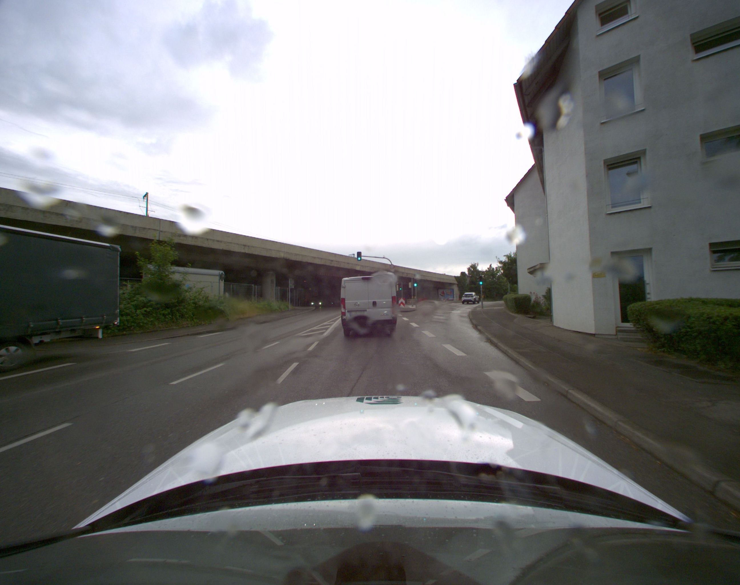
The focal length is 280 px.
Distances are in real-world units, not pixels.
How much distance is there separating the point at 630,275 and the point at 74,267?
18054 millimetres

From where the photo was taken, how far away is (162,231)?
2251cm

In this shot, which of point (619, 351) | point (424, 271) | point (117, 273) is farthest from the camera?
point (424, 271)

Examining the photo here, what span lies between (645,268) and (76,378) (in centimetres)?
1397

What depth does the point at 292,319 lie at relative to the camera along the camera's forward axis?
1876 centimetres

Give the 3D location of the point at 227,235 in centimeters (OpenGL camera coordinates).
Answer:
(-1413, 522, -2650)

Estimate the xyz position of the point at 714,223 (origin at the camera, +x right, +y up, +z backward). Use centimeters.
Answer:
(846, 167, -690)

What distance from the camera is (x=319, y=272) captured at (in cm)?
3824

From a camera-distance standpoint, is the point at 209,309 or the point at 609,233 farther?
the point at 209,309

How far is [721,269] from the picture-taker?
6807 mm

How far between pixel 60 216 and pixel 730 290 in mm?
31955

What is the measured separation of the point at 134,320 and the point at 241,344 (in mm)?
6749

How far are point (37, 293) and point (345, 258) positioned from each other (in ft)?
106

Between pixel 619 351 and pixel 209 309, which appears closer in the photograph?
pixel 619 351

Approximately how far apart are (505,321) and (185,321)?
1574cm

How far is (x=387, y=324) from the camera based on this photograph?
9.77m

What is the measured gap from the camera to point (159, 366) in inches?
253

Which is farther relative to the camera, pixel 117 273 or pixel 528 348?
pixel 117 273

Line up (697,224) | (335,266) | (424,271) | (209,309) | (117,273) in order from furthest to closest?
(424,271), (335,266), (209,309), (117,273), (697,224)

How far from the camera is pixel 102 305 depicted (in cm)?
835

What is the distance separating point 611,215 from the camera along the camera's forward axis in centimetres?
808

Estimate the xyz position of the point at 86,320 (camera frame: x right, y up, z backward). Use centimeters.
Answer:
(-812, -81, -778)

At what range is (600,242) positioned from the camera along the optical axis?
26.9ft
